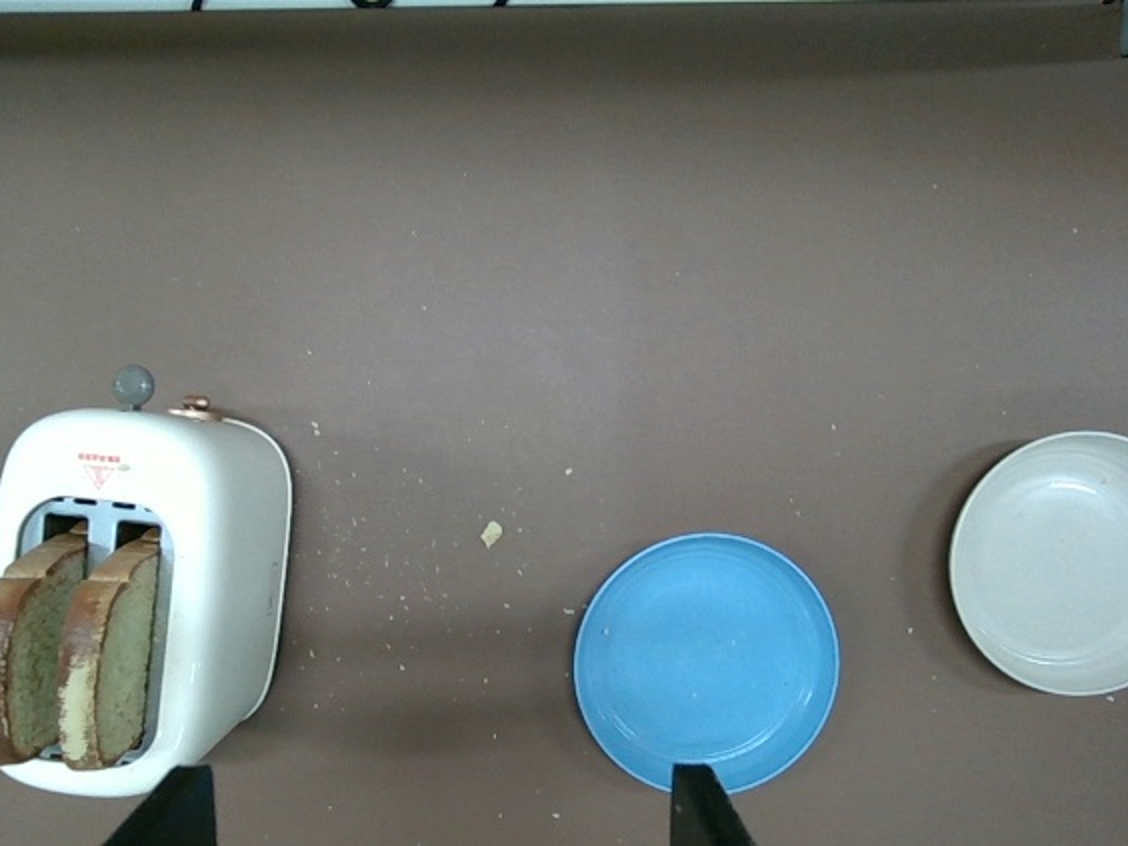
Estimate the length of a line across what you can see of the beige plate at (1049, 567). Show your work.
Real span: about 18.7 cm
Opposite edges: (1038, 441), (1038, 689)
Span in pixels = 689 - 441 = 248 px
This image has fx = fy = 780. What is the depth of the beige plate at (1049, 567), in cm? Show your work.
Depth = focal length * real span / span in pixels = 780 * 18.7 / 248 = 58.8 cm
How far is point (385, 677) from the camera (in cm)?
60.0
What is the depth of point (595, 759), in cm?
60.2
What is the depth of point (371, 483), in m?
0.594
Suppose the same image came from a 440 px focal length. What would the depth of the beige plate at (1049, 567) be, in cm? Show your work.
Depth = focal length * real span / span in pixels = 440 * 18.7 / 248 = 33.2 cm
